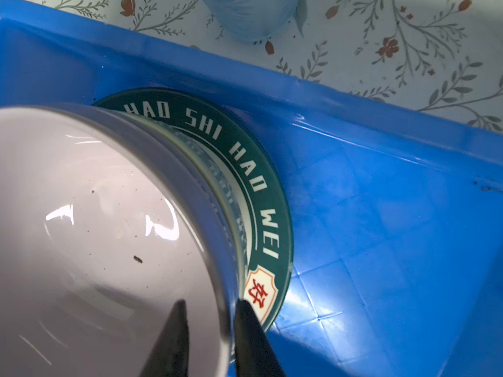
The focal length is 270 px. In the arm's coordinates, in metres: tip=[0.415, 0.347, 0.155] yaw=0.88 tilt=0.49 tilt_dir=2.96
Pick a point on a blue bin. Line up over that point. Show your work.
Blue bin: at (449, 303)
Spot straight below the gripper: (209, 315)
Error right in the picture ≈ 0.142 m
Error up in the picture ≈ -0.051 m, after correcting for the viewing angle (in raw pixels, the point is above the landing spot)
Picture right, in the arm's axes = (cos(yaw), sin(yaw)) = (cos(0.88), sin(0.88)) = (0.637, 0.771)
Picture up, in the arm's axes = (-sin(yaw), cos(yaw)) = (-0.771, 0.637)
Move = error right * picture right + error up * picture up = 0.142 * (0.637, 0.771) + (-0.051) * (-0.771, 0.637) = (0.130, 0.077) m
New position = tip + move = (0.415, 0.347) + (0.130, 0.077) = (0.545, 0.424) m
Length of the move = sqrt(0.130^2 + 0.077^2) = 0.151 m
Lined up already (within 0.02 m)? 0.151 >= 0.02, so no
